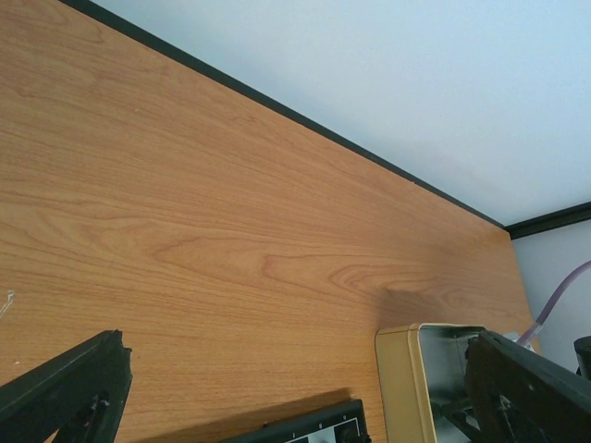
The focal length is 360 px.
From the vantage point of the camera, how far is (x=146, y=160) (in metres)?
0.314

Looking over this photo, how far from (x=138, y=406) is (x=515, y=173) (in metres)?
0.689

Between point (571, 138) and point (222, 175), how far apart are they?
54.8 cm

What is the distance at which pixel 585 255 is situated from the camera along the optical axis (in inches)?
30.41

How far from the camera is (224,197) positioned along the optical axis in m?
0.354

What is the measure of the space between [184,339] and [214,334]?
0.026 m

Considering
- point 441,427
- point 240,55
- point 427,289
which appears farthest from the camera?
point 427,289

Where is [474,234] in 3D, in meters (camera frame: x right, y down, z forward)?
(0.354, 0.025, 0.712)

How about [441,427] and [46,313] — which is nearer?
[46,313]

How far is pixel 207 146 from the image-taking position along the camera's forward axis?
361 mm

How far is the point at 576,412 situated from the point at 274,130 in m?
0.404

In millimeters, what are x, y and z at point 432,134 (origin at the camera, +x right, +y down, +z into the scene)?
(208, -132, 549)

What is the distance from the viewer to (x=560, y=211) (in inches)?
31.72

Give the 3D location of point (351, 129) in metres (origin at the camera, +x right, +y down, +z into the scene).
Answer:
(0.083, -0.136, 0.535)

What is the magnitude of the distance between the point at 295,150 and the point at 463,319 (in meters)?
0.385

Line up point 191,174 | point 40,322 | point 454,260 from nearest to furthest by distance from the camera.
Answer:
point 40,322 < point 191,174 < point 454,260

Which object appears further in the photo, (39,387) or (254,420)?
(254,420)

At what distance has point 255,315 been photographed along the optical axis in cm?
33.3

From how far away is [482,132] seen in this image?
0.546 metres

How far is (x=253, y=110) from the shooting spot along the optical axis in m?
0.422

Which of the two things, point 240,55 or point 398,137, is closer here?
point 240,55

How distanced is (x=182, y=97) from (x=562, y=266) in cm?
86.0

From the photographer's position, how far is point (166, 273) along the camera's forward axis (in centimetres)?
29.2
